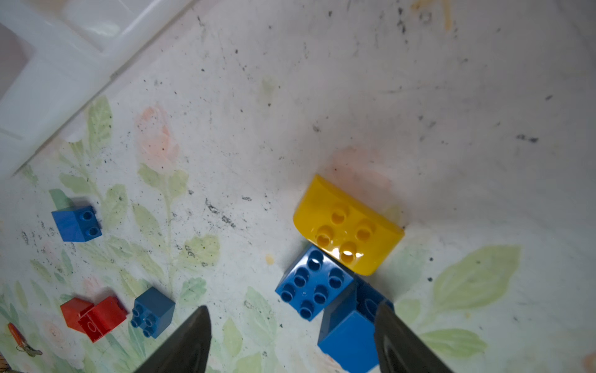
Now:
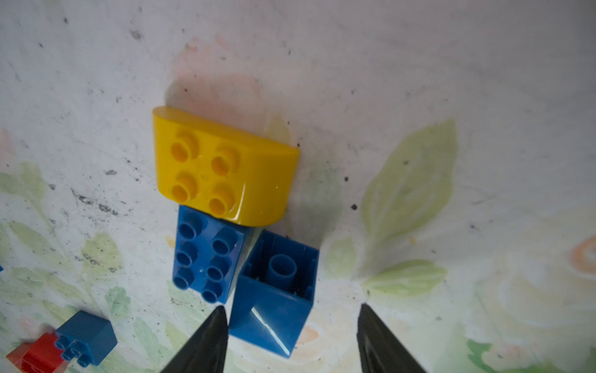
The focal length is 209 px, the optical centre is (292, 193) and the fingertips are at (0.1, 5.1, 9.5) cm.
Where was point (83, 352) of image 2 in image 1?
[153, 324]
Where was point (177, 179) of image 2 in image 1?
[320, 229]
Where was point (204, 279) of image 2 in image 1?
[302, 299]
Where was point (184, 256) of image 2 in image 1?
[301, 280]
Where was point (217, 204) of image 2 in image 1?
[349, 257]
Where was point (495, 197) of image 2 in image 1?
[537, 304]
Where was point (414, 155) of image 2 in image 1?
[485, 259]
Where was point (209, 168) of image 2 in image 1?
[352, 233]
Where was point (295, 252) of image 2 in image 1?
[380, 300]
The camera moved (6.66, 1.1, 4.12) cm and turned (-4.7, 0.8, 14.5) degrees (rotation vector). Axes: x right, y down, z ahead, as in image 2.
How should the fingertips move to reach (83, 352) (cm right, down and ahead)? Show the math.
Match in image 1: (153, 324)
Lens distortion: small
Without the rotation = (153, 324) rotated by (4.7, -0.8, -14.5) degrees = (190, 331)
Parallax in x = 190 - 83 = 107 px
Pixels from centre = 190 - 292 = -102 px
Depth = (focal length · move right - pixels from centre · move ahead) / parallax = (209 · 6.66 - (-102) · 4.12) / 107 = (1391.94 - (-420.24)) / 107 = 1812.18 / 107 = 16.9 cm
Right of the camera ≈ -17.1 cm
Down from the camera ≈ 12.0 cm
Offset = (right, down, depth) - fingertips = (-17.1, 12.0, 16.9) - (0.1, 5.1, 9.5) = (-17.2, 6.9, 7.4) cm
Between the fingers? no
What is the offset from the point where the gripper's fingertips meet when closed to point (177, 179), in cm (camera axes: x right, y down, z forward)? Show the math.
Match in image 1: (320, 229)
Lens distortion: small
Without the rotation = (320, 229) rotated by (4.7, -0.8, -14.5) degrees = (323, 204)
Parallax in x = 323 - 177 = 146 px
Pixels from centre = 323 - 292 = 31 px
Depth = (focal length · move right - pixels from centre · move ahead) / parallax = (209 · 6.66 - 31 · 4.12) / 146 = (1391.94 - 127.72) / 146 = 1264.22 / 146 = 8.7 cm
Right of the camera = (x - centre x) · depth / focal length = (177 - 292) · 8.7 / 209 = -4.8 cm
Down from the camera = (y - centre y) · depth / focal length = (179 - 193) · 8.7 / 209 = -0.6 cm
Offset = (right, down, depth) - fingertips = (-4.8, -0.6, 8.7) - (0.1, 5.1, 9.5) = (-4.9, -5.7, -0.8) cm
Between the fingers? no
